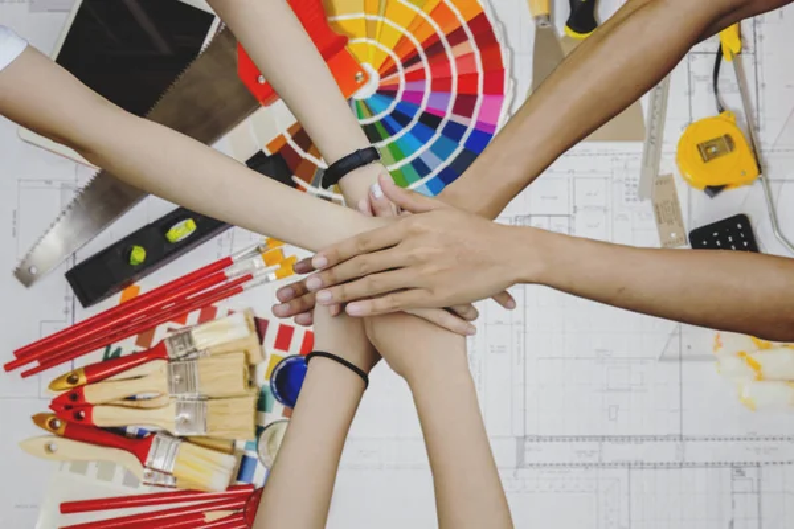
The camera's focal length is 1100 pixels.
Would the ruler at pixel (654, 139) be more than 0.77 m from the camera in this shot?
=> yes
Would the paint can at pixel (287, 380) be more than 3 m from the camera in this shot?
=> no
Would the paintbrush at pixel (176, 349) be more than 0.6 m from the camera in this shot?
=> yes
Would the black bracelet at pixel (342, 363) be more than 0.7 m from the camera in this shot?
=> yes
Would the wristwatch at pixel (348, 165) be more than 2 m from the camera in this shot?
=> no
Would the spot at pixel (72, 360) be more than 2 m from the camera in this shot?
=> no
